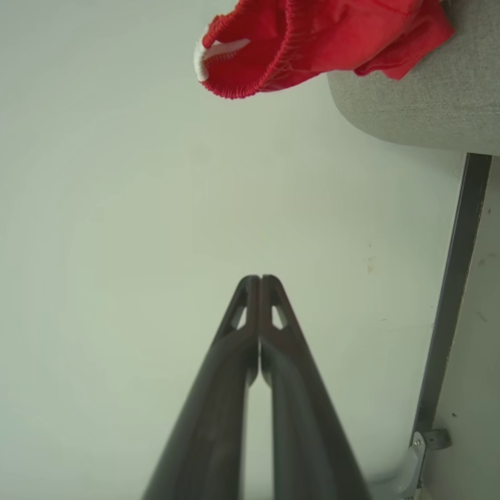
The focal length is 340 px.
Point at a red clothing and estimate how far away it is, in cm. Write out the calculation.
Pixel: (285, 40)
Edge pixels: (196, 54), (448, 24)
Size in pixels = sqrt((448 - 196)**2 + (54 - 24)**2) = 254 px
True size ~ 13.4 cm
Depth = focal length * true size / size in pixels = 340 * 13.4 / 254 = 17.9 cm
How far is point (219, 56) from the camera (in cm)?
19.1
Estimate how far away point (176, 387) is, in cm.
71.4
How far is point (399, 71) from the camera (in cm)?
21.9
